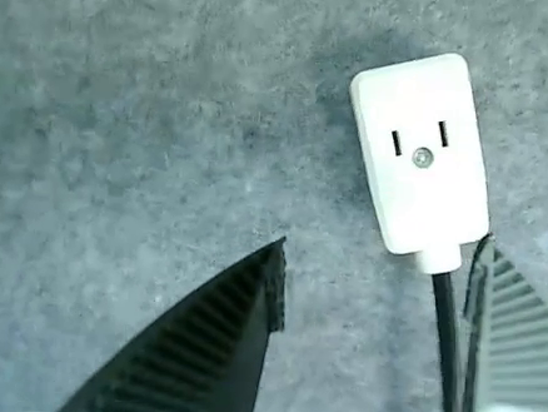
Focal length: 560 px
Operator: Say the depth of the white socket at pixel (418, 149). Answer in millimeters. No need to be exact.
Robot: 140 mm
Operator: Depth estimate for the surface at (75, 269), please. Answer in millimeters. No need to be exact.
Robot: 181 mm
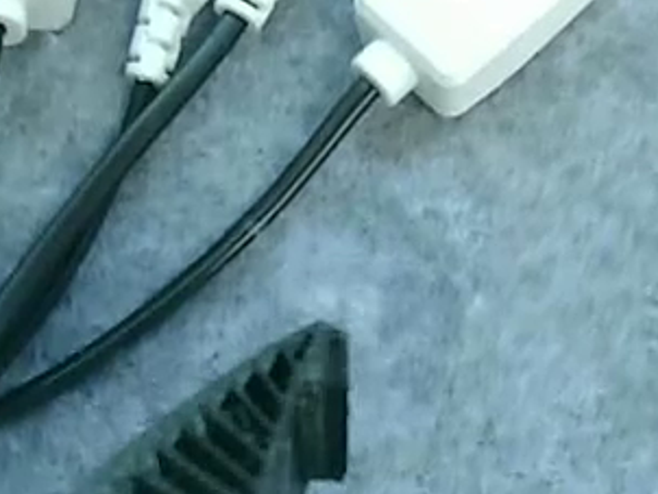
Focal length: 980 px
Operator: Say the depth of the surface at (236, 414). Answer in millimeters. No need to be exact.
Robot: 112 mm
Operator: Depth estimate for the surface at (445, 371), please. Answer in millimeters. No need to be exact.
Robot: 169 mm
